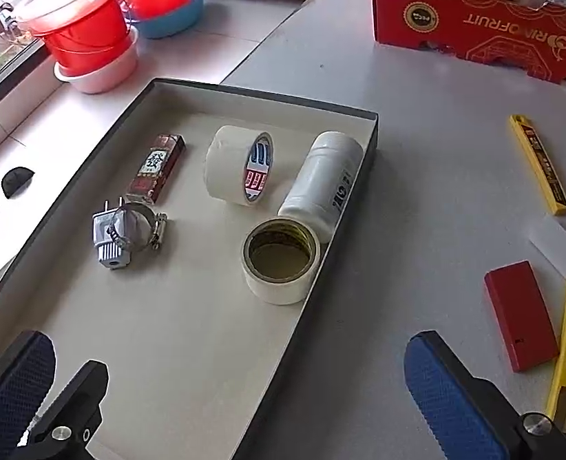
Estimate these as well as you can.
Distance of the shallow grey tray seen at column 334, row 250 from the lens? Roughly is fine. Approximately 265mm.
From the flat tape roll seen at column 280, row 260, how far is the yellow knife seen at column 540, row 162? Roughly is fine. Approximately 220mm.
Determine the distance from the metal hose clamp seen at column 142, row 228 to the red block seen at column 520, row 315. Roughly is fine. Approximately 264mm.
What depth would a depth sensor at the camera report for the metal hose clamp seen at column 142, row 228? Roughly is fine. Approximately 295mm.
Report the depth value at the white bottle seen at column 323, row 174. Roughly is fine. Approximately 267mm.
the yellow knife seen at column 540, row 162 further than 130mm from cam Yes.
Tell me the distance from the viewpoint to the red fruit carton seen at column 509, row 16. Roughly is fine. Approximately 312mm.
